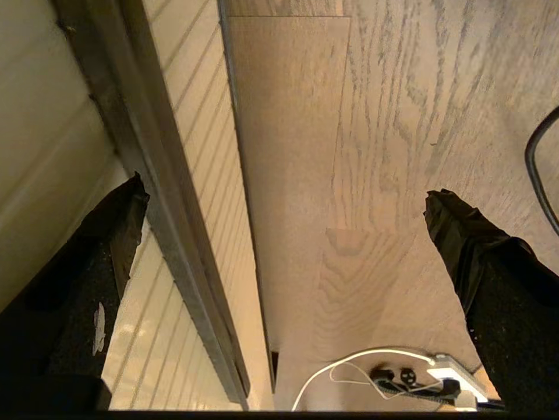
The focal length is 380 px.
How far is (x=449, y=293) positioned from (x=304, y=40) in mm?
506

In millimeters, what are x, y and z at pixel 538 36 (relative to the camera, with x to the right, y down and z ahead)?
(218, -147, 337)

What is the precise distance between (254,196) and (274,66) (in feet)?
0.643

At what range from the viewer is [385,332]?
2.638ft

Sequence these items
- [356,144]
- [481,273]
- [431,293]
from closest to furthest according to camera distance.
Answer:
[481,273] < [356,144] < [431,293]

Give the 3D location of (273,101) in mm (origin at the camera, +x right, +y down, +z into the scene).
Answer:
(-6, -116, 408)

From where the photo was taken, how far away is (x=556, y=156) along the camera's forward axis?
1.404 feet

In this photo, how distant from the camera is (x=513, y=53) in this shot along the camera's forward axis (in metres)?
0.350

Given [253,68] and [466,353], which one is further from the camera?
[466,353]

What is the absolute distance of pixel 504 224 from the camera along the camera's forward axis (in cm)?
52.0

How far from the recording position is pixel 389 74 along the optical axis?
374mm

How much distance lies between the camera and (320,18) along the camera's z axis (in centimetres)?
34.1

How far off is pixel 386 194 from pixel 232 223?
25.3 centimetres

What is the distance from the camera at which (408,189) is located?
1.604ft

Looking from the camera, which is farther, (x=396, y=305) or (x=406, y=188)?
(x=396, y=305)

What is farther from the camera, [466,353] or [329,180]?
[466,353]

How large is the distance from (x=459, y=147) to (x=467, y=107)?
53 mm

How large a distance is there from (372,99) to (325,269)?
33.0 centimetres

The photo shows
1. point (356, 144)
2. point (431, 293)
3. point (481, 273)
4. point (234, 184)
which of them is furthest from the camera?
point (431, 293)

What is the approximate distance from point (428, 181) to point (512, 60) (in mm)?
157

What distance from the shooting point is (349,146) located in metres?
0.444

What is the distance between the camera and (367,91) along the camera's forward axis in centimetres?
39.0

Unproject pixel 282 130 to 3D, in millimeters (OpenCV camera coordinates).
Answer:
(3, -90, 436)
